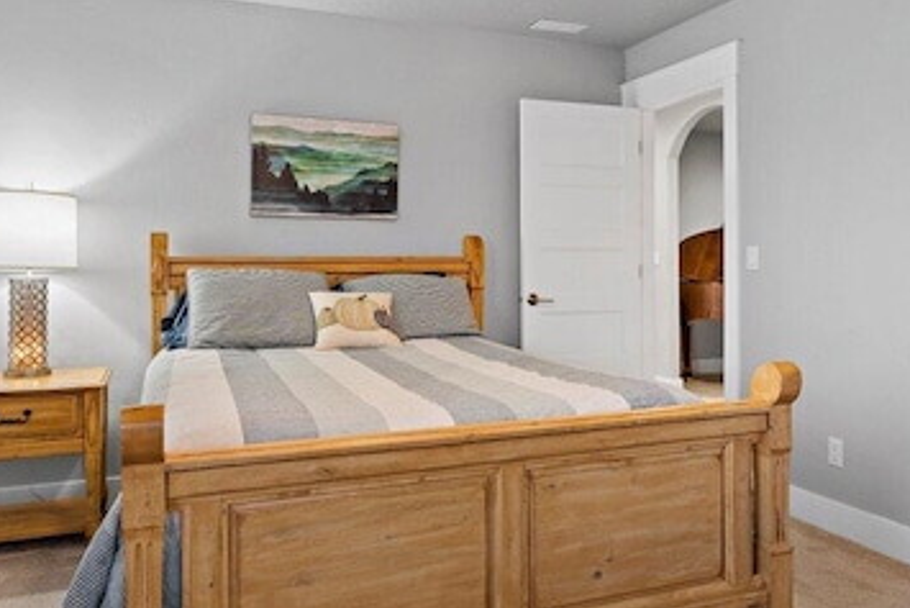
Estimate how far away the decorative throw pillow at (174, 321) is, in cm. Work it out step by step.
Opposite edges: (180, 294), (178, 349)
Actual size ≈ 25.3 cm
Size in the image = √((180 − 178)² + (349 − 294)²) = 55 px
Focal length ≈ 770 px
Depth = focal length × actual size ÷ size in the image = 770 × 25.3 ÷ 55 = 354.2 cm
